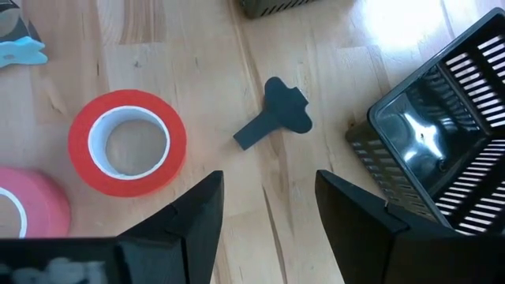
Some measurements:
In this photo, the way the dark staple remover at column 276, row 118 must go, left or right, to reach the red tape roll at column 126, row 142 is left.
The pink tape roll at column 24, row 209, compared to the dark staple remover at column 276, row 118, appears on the left side in the image.
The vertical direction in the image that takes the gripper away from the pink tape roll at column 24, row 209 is up.
